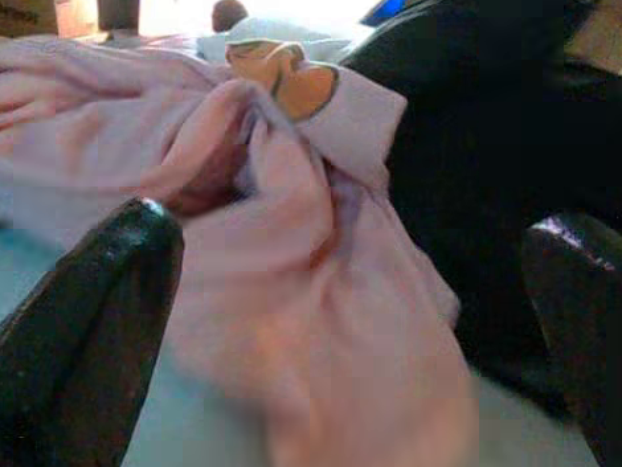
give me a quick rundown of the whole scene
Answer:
A crumpled pink fabric item with an orange-brown print lies across a pale surface, with dark black material to its right. Two black gripper fingers frame the view at the left and right. The background is bright and blurry, with a few items that are hard to make out.
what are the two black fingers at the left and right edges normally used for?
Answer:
They're used to grip and pick things up.
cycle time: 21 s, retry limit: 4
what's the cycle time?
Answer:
21 s
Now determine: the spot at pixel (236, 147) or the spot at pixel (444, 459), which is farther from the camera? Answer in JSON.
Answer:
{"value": "spot at pixel (236, 147)"}
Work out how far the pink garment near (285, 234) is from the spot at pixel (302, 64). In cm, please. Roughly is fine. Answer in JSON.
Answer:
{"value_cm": 8}
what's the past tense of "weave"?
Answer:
The usual past tense of "weave" is "wove".
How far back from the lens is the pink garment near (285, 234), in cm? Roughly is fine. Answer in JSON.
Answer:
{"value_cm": 20}
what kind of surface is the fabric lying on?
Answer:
A pale, smooth, flat surface
